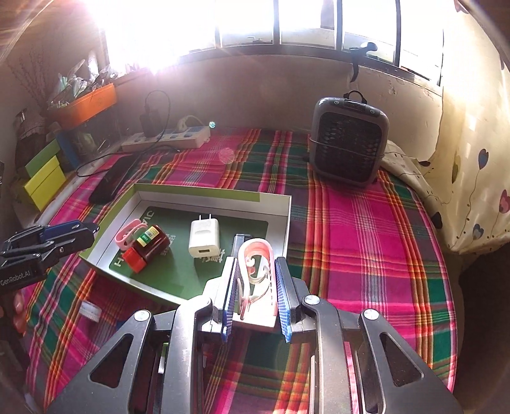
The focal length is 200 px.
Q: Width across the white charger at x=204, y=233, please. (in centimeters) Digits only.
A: 3.4
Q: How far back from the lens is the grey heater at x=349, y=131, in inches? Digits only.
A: 9.4
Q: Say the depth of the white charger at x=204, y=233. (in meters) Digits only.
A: 0.212
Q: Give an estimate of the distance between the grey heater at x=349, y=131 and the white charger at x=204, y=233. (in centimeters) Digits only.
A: 23.8
